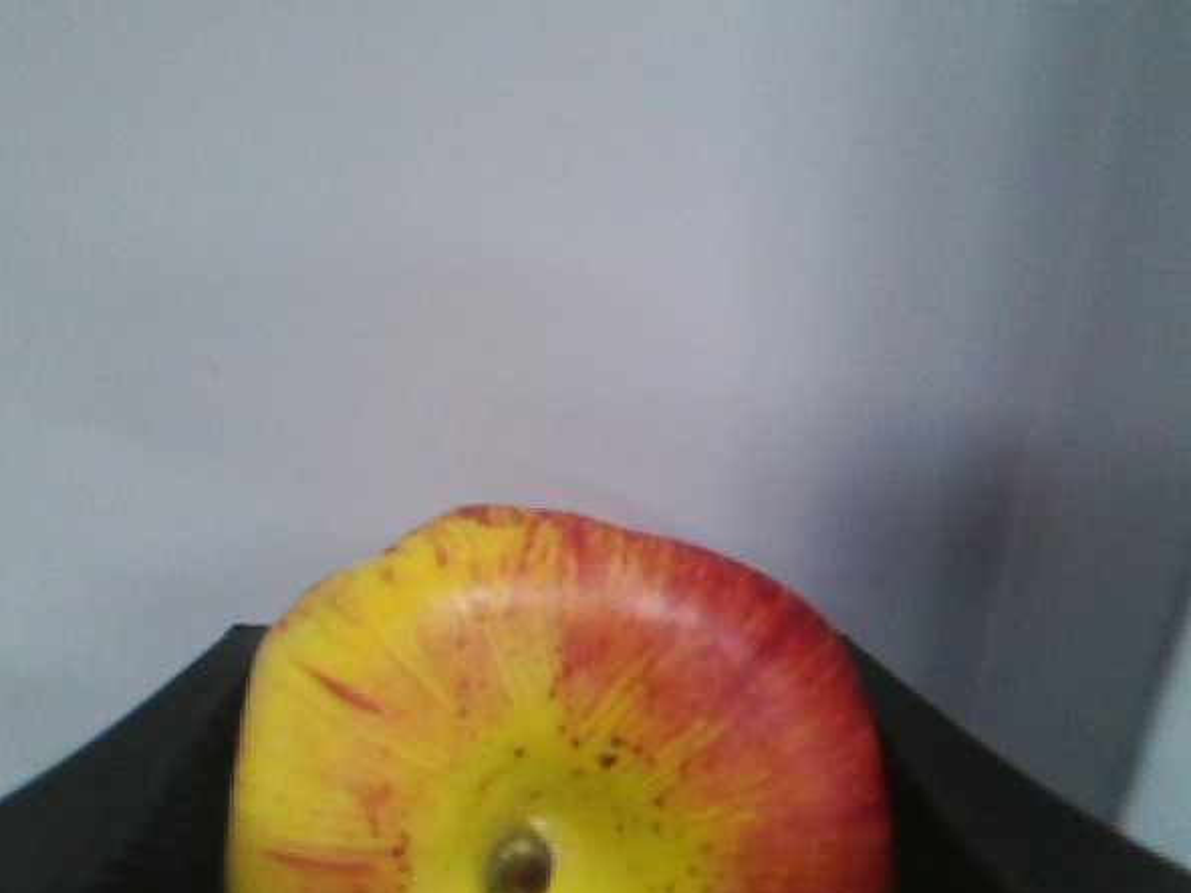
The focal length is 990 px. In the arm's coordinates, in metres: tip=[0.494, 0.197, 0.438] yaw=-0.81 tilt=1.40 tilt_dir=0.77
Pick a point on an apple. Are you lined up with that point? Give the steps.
Apple: at (567, 754)
Spot straight below the gripper: (543, 694)
Offset right in the image ≈ 0.003 m
Offset up in the image ≈ -0.023 m
Image right, in the arm's axes = (cos(yaw), sin(yaw)) = (cos(-0.81), sin(-0.81)) = (0.689, -0.724)
Image up, in the arm's axes = (-sin(yaw), cos(yaw)) = (0.724, 0.689)
Move = offset right * image right + offset up * image up = 0.003 * (0.689, -0.724) + (-0.023) * (0.724, 0.689) = (-0.015, -0.018) m
New position = tip + move = (0.494, 0.197) + (-0.015, -0.018) = (0.479, 0.179) m
Distance to move = sqrt((-0.015)^2 + (-0.018)^2) = 0.023 m
Lined up (within 0.02 m)? 0.023 >= 0.02, so no
